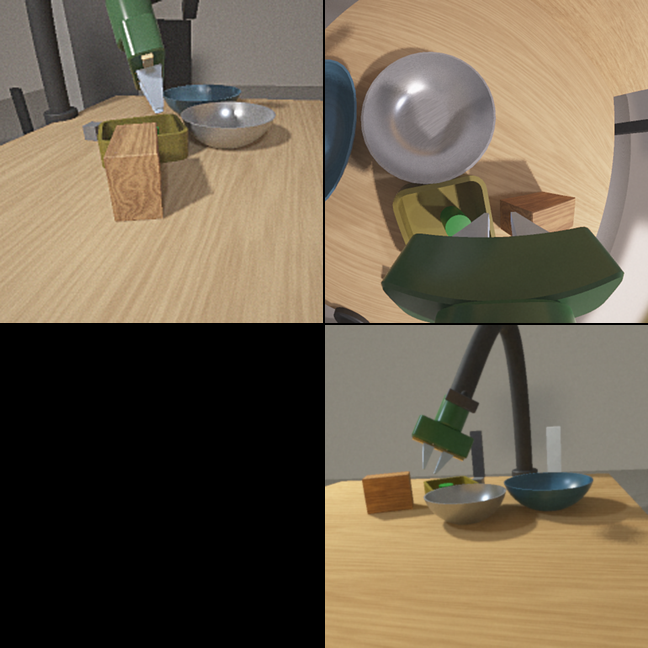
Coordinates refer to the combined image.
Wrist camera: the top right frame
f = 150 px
> Under 0.44 m from the camera, the bowl near (428, 118)? Answer yes or no.
Yes.
> How far back from the lens is the cylinder near (454, 220) (metres)? Reply in plain English.
0.174 m.
> Could you check if the block near (540, 211) is closer to the camera than 0.07 m? Answer yes or no.
No.
> Say the depth of point (558, 15). (Unit: metres) Reply in plain English.
Approximately 0.339 m.
